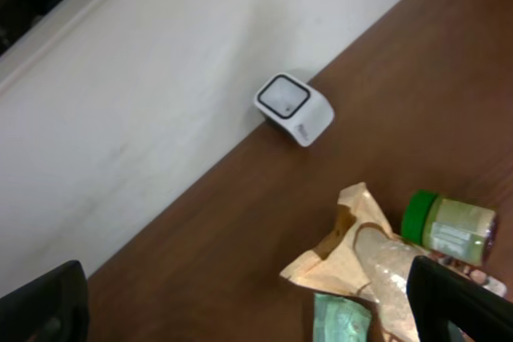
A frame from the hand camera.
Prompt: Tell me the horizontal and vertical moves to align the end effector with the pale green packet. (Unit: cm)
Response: 10.7cm to the right and 25.4cm down

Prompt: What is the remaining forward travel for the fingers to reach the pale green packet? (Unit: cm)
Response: 18.7cm

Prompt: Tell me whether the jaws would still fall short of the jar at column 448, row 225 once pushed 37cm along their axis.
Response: nope

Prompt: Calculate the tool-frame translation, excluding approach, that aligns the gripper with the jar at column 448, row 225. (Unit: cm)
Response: 21.6cm to the right and 14.5cm down

